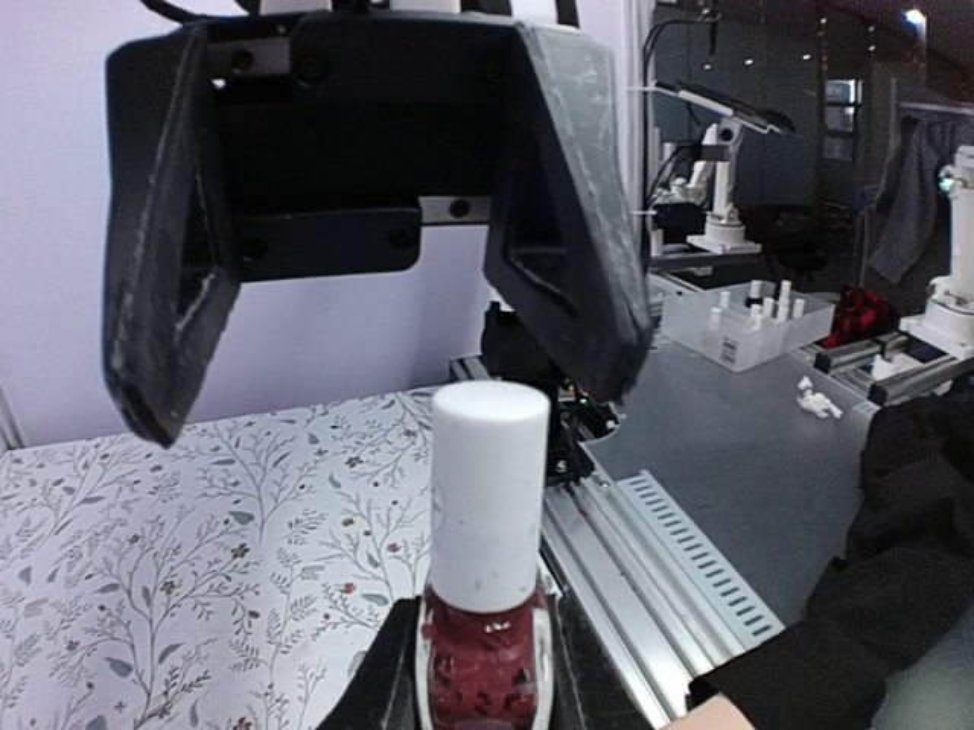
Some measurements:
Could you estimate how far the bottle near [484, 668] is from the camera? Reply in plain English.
That's 6.6 cm.
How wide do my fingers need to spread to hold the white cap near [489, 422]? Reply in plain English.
Maybe 1.4 cm.
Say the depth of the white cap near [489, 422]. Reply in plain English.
That's 6.2 cm.
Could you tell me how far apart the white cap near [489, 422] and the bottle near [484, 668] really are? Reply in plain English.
Close to 3.8 cm.
